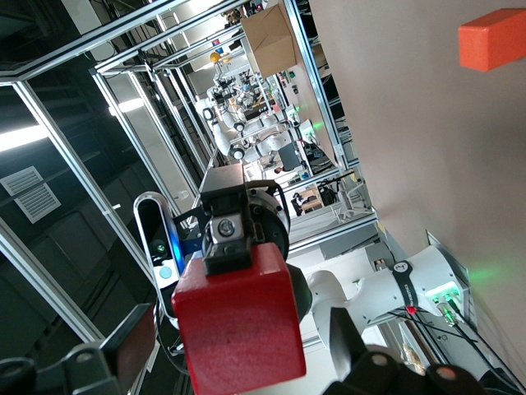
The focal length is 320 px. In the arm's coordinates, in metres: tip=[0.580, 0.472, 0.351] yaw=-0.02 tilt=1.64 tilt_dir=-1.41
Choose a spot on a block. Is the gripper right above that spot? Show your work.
Block: at (238, 330)
Where the gripper would land: (258, 309)
Offset right in the image ≈ 0.004 m
Offset up in the image ≈ 0.006 m (measured in the arm's xy plane; from this camera angle, the point appears below the landing spot)
Image right, in the arm's axes = (cos(yaw), sin(yaw)) = (cos(-0.02), sin(-0.02)) = (1.000, -0.020)
Image up, in the arm's axes = (-sin(yaw), cos(yaw)) = (0.020, 1.000)
Move = offset right * image right + offset up * image up = 0.004 * (1.000, -0.020) + 0.006 * (0.020, 1.000) = (0.004, 0.006) m
New position = tip + move = (0.580, 0.472) + (0.004, 0.006) = (0.584, 0.478) m
Distance to move = sqrt(0.004^2 + 0.006^2) = 0.007 m
Lined up (within 0.02 m)? 0.007 < 0.02, so yes
